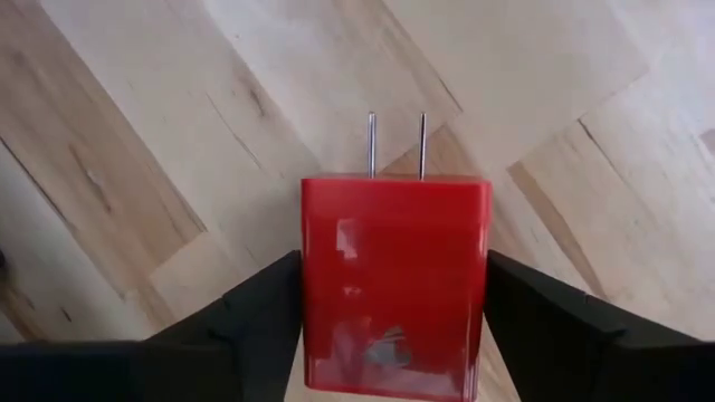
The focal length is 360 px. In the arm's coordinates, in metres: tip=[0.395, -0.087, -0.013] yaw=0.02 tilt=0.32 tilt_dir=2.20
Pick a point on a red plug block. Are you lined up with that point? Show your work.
Red plug block: pixel (393, 292)
Where the gripper would land: (399, 262)
Offset right in the image ~ 0.001 m
Offset up in the image ~ 0.001 m
Image right, in the arm's axes = (cos(yaw), sin(yaw)) = (cos(0.02), sin(0.02)) = (1.000, 0.020)
Image up, in the arm's axes = (-sin(yaw), cos(yaw)) = (-0.020, 1.000)
Move = offset right * image right + offset up * image up = 0.001 * (1.000, 0.020) + 0.001 * (-0.020, 1.000) = (0.001, 0.001) m
Target = tip + move = (0.395, -0.087) + (0.001, 0.001) = (0.396, -0.086) m
Length of the move = sqrt(0.001**2 + 0.001**2) = 0.001 m
Lined up (within 0.02 m)? 0.001 < 0.02, so yes
